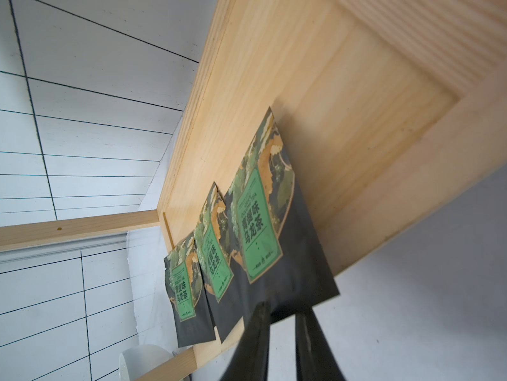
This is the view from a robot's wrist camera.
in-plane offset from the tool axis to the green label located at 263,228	10 mm left, then 24 mm up
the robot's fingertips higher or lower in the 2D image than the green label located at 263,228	lower
